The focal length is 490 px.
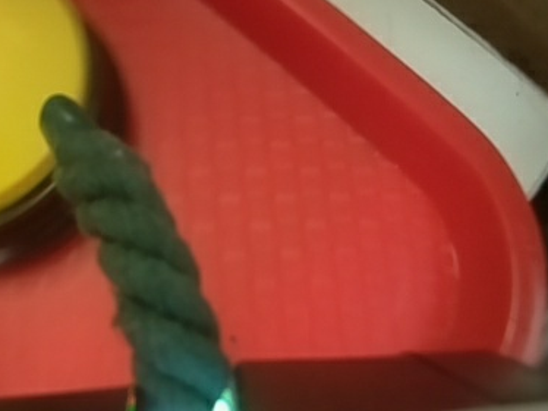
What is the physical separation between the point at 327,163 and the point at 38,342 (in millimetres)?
96

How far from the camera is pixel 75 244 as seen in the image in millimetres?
126

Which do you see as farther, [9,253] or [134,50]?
[134,50]

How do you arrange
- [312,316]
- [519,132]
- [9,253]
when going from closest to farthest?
[9,253] → [312,316] → [519,132]

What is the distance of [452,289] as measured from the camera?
0.148 metres

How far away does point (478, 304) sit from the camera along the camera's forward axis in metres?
0.143

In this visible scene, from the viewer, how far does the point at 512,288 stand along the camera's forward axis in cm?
13.7

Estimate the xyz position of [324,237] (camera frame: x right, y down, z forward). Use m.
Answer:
(0.015, 0.009, 0.143)

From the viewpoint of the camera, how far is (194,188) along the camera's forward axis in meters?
0.138

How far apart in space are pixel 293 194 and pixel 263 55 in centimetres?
4.5

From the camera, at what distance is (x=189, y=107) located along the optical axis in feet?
0.472

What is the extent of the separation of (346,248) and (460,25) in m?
0.095

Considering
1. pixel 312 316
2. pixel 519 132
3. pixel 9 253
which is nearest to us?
pixel 9 253

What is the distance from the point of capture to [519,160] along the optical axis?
17.1 centimetres

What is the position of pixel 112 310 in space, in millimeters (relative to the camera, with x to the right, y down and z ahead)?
(-43, 28, 123)

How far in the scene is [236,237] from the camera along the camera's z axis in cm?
13.7

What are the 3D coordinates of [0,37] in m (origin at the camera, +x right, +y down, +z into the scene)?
(-0.059, -0.037, 0.099)

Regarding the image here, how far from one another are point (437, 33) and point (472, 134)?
2.03 inches

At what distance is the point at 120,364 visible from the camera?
0.393ft

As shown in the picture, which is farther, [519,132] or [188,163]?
[519,132]

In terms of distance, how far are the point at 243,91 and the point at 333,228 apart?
0.049 m

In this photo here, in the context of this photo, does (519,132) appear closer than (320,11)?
No

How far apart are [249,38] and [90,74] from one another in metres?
0.060
